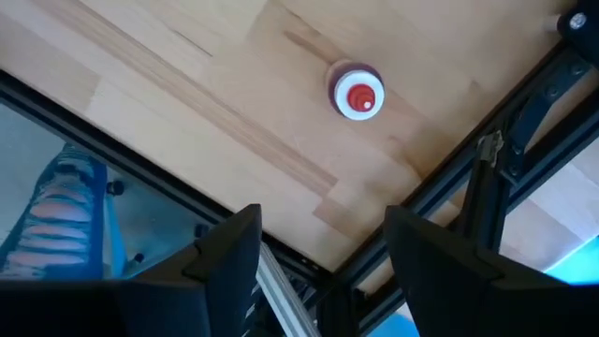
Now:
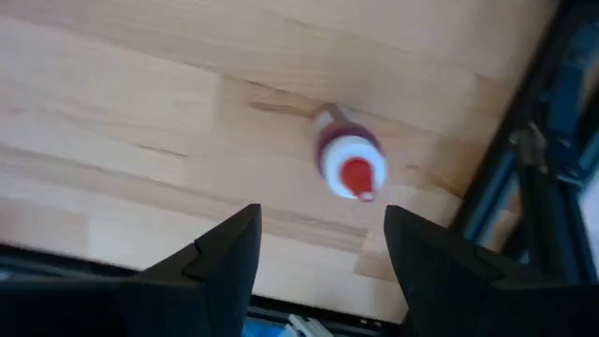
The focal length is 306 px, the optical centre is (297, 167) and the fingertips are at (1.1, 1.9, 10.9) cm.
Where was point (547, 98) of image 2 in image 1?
[517, 116]
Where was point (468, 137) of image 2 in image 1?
[448, 131]
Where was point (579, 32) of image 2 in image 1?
[558, 72]
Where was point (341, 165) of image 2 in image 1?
[348, 91]
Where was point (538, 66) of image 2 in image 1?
[520, 90]
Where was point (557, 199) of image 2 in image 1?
[494, 189]
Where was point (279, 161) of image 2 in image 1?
[290, 92]
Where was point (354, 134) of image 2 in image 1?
[366, 70]
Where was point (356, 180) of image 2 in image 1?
[357, 105]
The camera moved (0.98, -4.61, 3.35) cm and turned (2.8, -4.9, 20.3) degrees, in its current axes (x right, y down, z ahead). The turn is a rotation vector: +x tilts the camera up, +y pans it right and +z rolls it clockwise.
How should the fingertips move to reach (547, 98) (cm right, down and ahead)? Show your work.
Match in image 1: (517, 116)
Lens distortion: small
Corrected for the turn = (517, 116) rotated by (-2.8, 4.9, -20.3) degrees = (524, 47)
Disparity in y = 47 − 98 = -51 px
Pixels from centre = 47 − 167 = -120 px
Depth = (focal length × move down − pixels from centre × move ahead) / disparity = (306 × (-4.61) − (-120) × 3.35) / (-51) = (-1410.66 − (-402)) / (-51) = -1008.66 / (-51) = 19.8 cm
Right of the camera ≈ 16.4 cm
Down from the camera ≈ -4.5 cm
From the fingertips = (right, down, depth) − fingertips = (16.4, -4.5, 19.8) − (1.1, 1.9, 10.9) = (15.3, -6.4, 8.9) cm
Between the fingers? no
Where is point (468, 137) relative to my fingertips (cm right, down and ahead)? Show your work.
Match in image 1: (448, 131)
Lens distortion: small
Corrected for the turn = (448, 131) rotated by (-2.8, 4.9, -20.3) degrees = (459, 88)
Disparity in y = 88 − 137 = -49 px
Pixels from centre = 88 − 167 = -79 px
Depth = (focal length × move down − pixels from centre × move ahead) / disparity = (306 × (-4.61) − (-79) × 3.35) / (-49) = (-1410.66 − (-264.65)) / (-49) = -1146.01 / (-49) = 23.4 cm
Right of the camera = (x − centre x) × depth / focal length = (468 − 297) × 23.4 / 306 = 13.1 cm
Down from the camera = (y − centre y) × depth / focal length = (137 − 167) × 23.4 / 306 = -2.3 cm
From the fingertips = (right, down, depth) − fingertips = (13.1, -2.3, 23.4) − (1.1, 1.9, 10.9) = (12.0, -4.2, 12.5) cm
Between the fingers? no
